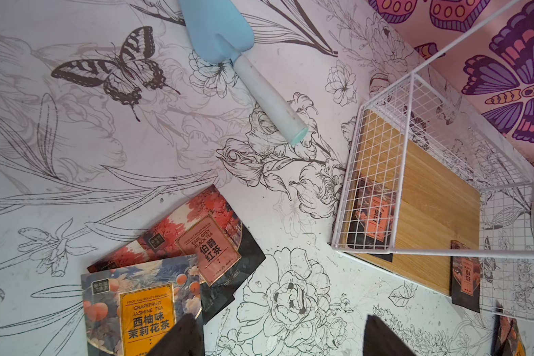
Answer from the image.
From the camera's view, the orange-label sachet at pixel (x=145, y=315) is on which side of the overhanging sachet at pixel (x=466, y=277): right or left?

left

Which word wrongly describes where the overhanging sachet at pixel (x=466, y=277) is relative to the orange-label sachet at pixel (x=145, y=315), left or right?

left

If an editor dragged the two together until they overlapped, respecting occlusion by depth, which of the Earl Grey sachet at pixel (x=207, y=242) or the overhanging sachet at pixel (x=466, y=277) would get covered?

the overhanging sachet

